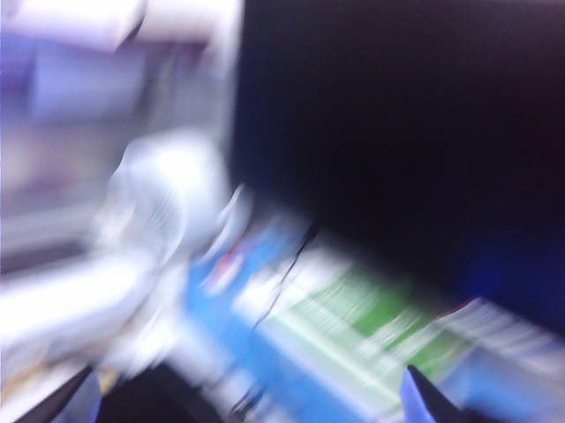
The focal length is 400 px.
Depth to the spot at pixel (418, 64), please.
Estimated at 15.8 in.
Between the spot at pixel (108, 364) and the spot at pixel (45, 192), which is at greater depth?
I think the spot at pixel (45, 192).
Please tell me the depth of the spot at pixel (221, 329) as seen from the camera.
The depth is 23.0 in.
distance from the spot at pixel (104, 65) to the spot at pixel (45, 192)?
approx 10.5 in
What's the distance to the spot at pixel (104, 65) from the camera position?
Approximately 30.6 in.
